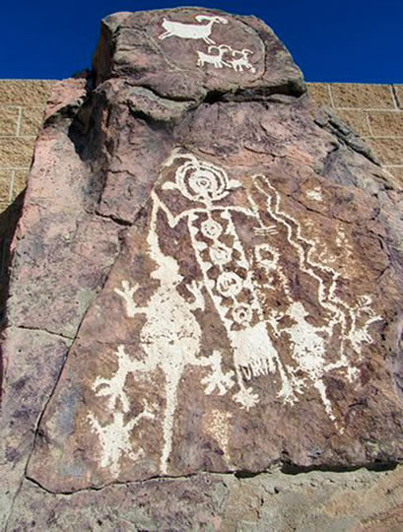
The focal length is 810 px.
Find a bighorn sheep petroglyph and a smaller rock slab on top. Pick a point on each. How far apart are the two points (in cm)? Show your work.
Bighorn sheep petroglyph: at (192, 29), depth ≈ 393.6 cm
Smaller rock slab on top: at (194, 53), depth ≈ 382.9 cm
Offset across the image ≈ 14.8 cm
Depth offset = 393.6 − 382.9 = 10.7 cm
Straight-line distance = √(offset across the image² + depth offset²) = √(14.8² + 10.7²) = 18.3 cm
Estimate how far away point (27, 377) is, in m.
2.879
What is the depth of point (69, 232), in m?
3.250
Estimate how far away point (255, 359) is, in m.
3.031
